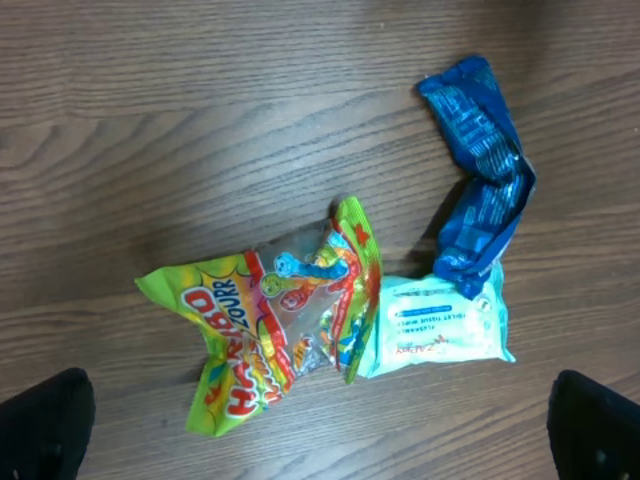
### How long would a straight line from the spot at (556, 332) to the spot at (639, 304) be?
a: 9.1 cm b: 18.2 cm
a: 9.1 cm

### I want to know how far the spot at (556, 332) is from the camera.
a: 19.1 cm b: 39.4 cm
b: 39.4 cm

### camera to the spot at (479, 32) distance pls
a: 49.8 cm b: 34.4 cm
b: 34.4 cm

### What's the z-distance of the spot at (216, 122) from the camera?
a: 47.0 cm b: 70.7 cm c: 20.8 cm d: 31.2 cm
d: 31.2 cm

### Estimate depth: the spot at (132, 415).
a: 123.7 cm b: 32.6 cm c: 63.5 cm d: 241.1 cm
b: 32.6 cm

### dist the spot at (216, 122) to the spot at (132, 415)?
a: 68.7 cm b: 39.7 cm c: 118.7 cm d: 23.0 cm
d: 23.0 cm

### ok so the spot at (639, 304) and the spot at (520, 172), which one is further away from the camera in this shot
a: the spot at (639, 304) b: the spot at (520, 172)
a: the spot at (639, 304)

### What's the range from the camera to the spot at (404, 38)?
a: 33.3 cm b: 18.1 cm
a: 33.3 cm

